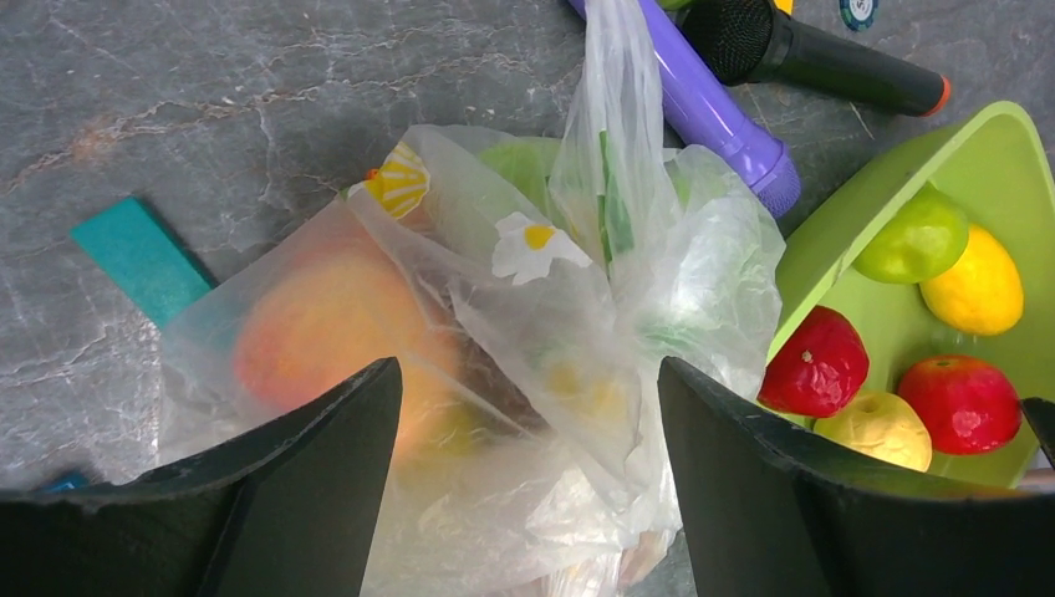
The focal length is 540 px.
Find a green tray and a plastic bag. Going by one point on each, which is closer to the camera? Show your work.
Green tray: at (979, 158), depth ≈ 39.3 cm
Plastic bag: at (529, 264), depth ≈ 16.4 cm
Compare the depths: 16.4 < 39.3
Closer to the camera: plastic bag
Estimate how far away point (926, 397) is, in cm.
41.4
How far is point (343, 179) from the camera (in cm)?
24.9
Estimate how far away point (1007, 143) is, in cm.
37.4
